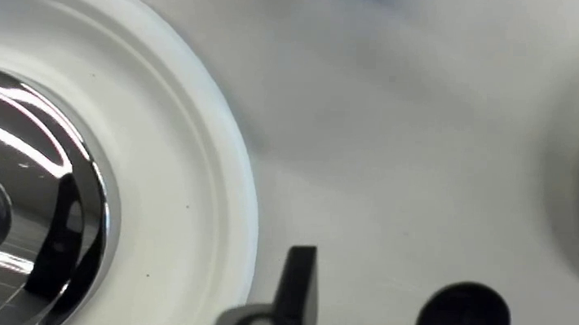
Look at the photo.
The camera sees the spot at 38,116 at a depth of 271 millimetres.
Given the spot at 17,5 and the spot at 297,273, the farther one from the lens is the spot at 17,5.
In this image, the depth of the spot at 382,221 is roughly 283 millimetres.
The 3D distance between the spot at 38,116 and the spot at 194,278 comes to 96 millimetres.
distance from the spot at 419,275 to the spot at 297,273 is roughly 161 millimetres
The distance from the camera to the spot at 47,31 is 272 millimetres.
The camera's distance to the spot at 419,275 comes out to 285 millimetres.
